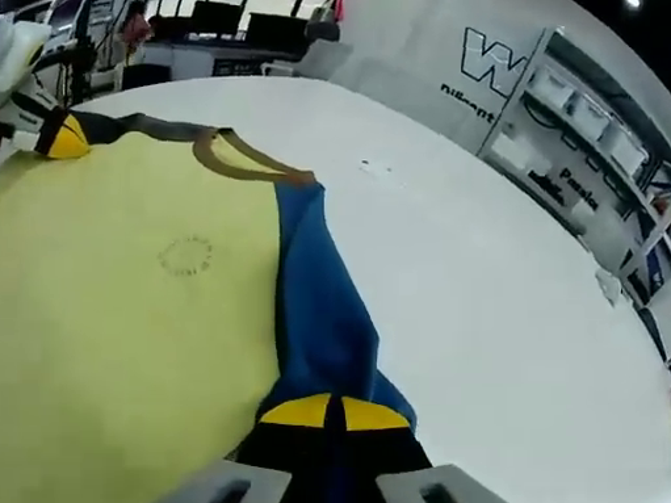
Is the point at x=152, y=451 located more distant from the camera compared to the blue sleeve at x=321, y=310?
No
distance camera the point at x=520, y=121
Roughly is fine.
~1.78 m
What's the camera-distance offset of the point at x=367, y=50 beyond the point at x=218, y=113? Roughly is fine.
~1.64 m
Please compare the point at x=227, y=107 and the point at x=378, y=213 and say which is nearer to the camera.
The point at x=378, y=213
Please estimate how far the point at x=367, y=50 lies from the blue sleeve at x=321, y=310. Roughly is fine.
~2.60 m
